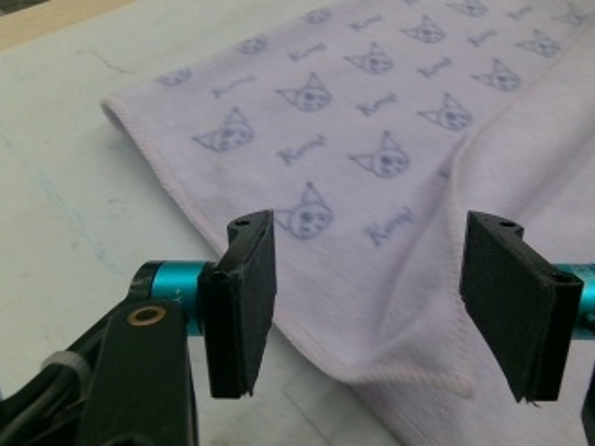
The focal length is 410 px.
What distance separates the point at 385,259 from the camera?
0.18 m

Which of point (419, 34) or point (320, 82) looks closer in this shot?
point (320, 82)

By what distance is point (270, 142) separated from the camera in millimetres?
219

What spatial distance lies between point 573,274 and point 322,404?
0.10m

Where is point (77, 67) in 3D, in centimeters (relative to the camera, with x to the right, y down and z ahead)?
(-13.2, -9.3, 25.3)

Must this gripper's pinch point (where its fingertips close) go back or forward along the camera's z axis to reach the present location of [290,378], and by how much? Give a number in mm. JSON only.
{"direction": "forward", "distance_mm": 40}

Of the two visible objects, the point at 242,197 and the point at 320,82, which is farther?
the point at 320,82

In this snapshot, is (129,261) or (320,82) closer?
(129,261)

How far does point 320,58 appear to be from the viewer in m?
0.26

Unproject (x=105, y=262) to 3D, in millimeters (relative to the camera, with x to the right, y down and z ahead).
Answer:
(-82, 17, 180)

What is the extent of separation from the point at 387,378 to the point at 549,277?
8.9 cm

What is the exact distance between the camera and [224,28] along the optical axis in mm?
277

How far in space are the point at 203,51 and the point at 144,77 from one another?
0.04m

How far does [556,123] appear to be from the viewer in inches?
8.61

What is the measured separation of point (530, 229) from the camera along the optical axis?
18.7 centimetres

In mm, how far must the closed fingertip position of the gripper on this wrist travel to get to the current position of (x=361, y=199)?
89

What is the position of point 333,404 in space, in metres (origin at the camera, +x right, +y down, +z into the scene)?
(0.013, 0.067, 0.147)

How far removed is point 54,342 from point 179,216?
69 millimetres

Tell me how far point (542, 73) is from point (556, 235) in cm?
12.6

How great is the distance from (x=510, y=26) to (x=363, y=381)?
0.914 ft

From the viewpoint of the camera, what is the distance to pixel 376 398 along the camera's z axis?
0.15m

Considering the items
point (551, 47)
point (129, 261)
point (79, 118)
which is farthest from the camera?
point (551, 47)

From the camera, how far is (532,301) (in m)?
0.07

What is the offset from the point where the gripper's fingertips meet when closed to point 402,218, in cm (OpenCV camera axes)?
(3.2, -1.0, 7.9)

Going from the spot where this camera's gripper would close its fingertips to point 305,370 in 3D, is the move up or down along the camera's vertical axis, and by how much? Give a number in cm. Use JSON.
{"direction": "down", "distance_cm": 4.9}

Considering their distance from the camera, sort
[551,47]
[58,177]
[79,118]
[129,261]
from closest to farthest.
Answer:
[129,261] < [58,177] < [79,118] < [551,47]

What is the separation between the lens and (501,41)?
274 mm
